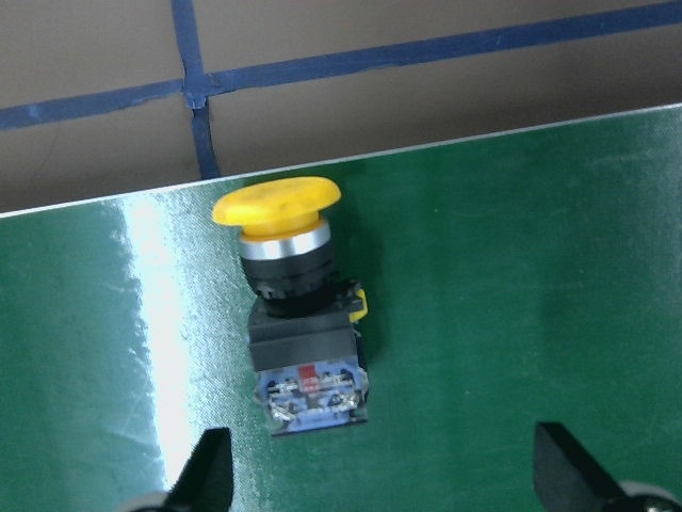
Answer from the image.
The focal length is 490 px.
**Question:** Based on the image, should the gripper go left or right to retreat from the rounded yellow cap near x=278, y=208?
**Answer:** Right

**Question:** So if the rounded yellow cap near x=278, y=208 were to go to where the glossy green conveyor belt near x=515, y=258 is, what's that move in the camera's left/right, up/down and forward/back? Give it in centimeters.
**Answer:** Right by 8.0cm, down by 1.5cm and forward by 3.0cm

